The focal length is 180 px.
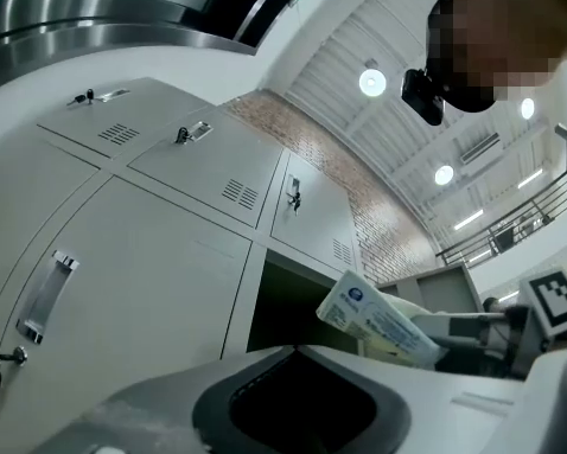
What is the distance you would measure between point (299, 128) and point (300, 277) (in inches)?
95.93

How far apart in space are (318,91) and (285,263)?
4.296 m

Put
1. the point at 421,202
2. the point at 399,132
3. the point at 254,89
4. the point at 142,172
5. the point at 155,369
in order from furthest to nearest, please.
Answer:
the point at 421,202 > the point at 399,132 > the point at 254,89 > the point at 142,172 > the point at 155,369

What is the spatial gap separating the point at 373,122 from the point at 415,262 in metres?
3.109

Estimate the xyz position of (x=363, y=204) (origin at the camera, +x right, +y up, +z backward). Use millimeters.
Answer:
(940, 282, -2020)

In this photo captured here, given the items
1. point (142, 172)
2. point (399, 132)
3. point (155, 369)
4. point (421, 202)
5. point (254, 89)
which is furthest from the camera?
point (421, 202)

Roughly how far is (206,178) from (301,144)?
188.8 centimetres

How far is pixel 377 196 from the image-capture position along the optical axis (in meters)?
2.664

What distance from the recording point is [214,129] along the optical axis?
44.4cm

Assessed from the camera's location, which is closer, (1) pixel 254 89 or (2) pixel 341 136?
(1) pixel 254 89

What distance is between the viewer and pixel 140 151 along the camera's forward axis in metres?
0.275

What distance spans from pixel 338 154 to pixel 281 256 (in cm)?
272.7

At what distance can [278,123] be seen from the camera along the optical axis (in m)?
1.974

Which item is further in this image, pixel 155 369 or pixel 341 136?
pixel 341 136

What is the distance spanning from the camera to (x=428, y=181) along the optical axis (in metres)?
3.959

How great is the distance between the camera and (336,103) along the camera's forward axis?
3467 millimetres

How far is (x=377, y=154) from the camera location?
3931 millimetres

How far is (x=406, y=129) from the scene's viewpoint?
341.1 centimetres

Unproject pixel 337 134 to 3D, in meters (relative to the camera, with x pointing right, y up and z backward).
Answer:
(1.141, 2.016, -3.630)

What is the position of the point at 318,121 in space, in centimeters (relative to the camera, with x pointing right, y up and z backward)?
(69.1, 215.3, -339.8)

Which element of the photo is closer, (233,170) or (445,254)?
(233,170)

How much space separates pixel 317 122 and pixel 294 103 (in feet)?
2.003

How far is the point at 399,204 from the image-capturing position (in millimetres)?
3485
